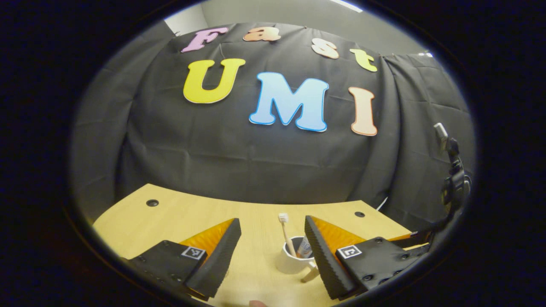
Input: Between the spot at pixel (370, 210) and the spot at pixel (359, 152), which is further from where the shot was taken? Reply in plain English.
Output: Of the spot at pixel (359, 152) and the spot at pixel (370, 210), the more remote from the camera is the spot at pixel (359, 152).
Input: Between the spot at pixel (194, 75) and the spot at pixel (274, 228), which is further from where the shot was taken? Reply in plain English.
Output: Of the spot at pixel (274, 228) and the spot at pixel (194, 75), the more remote from the camera is the spot at pixel (194, 75).
Input: In three-dimensional space, how far apart are the spot at pixel (359, 138) and the spot at pixel (194, 75)? Reply in plain English.
Output: The spot at pixel (359, 138) and the spot at pixel (194, 75) are 1126 mm apart.
Input: If I'm looking through this camera, how far away is the spot at pixel (359, 138)? Reply in plain English.
Output: The estimated depth of the spot at pixel (359, 138) from the camera is 734 mm.
Input: For this image, is the spot at pixel (291, 56) less than 1000 mm away from the camera? Return a boolean.
Output: True
Input: Guess how far the spot at pixel (234, 161) is from the lens. Reply in plain English.
Output: By my estimate, the spot at pixel (234, 161) is 705 mm from the camera.
Input: how far away is the spot at pixel (359, 152) from the spot at pixel (291, 56)
Reply in plain English.
Output: Measured in 3D, the distance from the spot at pixel (291, 56) to the spot at pixel (359, 152) is 824 mm.
